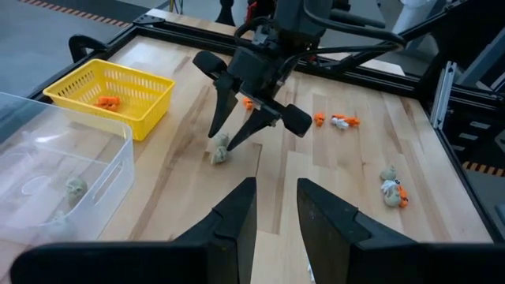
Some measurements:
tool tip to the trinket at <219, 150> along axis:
0.267 m
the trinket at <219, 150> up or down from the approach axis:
down
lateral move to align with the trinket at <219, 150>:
left 0.064 m
